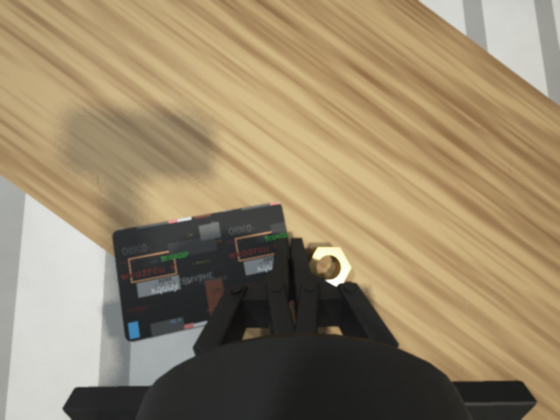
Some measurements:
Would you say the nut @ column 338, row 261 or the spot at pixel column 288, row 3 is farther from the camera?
the spot at pixel column 288, row 3
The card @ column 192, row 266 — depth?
5.3 inches
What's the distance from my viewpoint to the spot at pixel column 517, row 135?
6.5 inches
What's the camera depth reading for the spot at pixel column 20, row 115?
5.3 inches
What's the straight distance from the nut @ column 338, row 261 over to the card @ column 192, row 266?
2.9 inches
